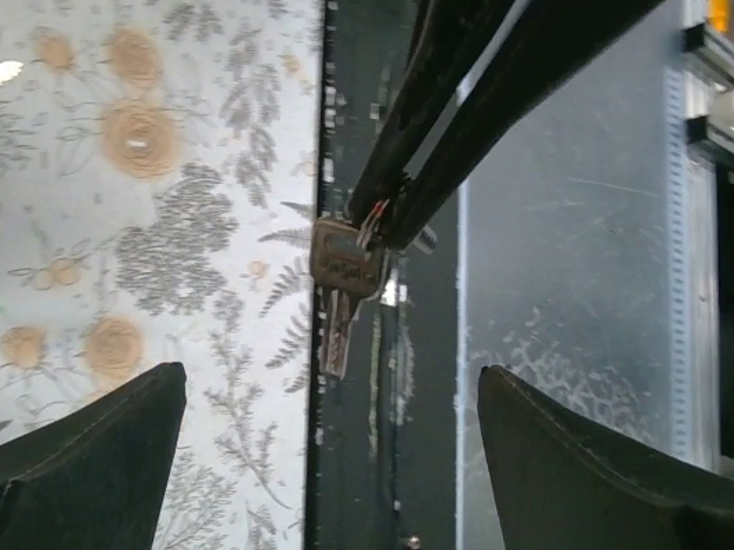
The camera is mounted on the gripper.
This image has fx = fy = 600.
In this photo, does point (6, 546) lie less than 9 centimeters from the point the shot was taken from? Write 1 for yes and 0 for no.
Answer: 1
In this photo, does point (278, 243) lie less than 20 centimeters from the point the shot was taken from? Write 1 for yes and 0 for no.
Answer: 0
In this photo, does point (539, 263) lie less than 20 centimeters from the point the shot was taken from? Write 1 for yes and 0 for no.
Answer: 0
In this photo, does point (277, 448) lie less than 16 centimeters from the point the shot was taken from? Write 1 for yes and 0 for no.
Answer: 0
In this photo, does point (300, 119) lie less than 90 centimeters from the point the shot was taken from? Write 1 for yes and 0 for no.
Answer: 1
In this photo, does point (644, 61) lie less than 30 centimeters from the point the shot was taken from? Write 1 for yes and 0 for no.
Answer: 0
